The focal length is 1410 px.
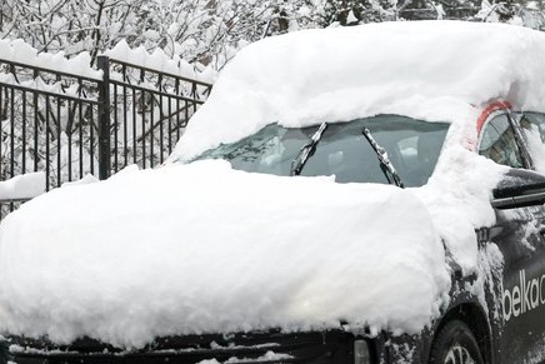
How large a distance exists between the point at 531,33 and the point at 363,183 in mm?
1924

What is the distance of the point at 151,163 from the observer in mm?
12802

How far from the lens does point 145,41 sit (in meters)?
15.7

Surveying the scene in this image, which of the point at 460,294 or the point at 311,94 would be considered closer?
the point at 460,294

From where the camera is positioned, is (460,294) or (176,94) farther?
(176,94)

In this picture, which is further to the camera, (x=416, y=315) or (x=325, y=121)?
(x=325, y=121)

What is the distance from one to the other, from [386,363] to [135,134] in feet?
24.4

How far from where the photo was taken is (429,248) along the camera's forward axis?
5.25m

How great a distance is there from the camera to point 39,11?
48.9ft

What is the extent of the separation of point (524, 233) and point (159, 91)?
21.1ft

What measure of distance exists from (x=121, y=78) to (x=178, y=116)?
109 cm

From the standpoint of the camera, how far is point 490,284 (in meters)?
5.79

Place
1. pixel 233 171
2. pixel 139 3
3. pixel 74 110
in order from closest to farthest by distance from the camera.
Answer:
pixel 233 171, pixel 74 110, pixel 139 3

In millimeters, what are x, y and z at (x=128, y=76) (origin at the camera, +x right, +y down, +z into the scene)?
(-1252, -910, 12218)

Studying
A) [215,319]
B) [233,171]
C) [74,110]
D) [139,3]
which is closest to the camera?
[215,319]

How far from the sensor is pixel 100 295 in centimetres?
502

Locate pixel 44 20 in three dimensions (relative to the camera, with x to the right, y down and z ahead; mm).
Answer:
(-2408, -1702, 14869)

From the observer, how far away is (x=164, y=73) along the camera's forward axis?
12507 millimetres

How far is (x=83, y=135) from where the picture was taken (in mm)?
11684

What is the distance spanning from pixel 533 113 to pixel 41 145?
5689mm

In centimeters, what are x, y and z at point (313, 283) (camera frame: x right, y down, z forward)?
(14, 36, 496)

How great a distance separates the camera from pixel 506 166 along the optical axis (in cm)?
621

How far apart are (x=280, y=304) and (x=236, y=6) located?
13.4 metres
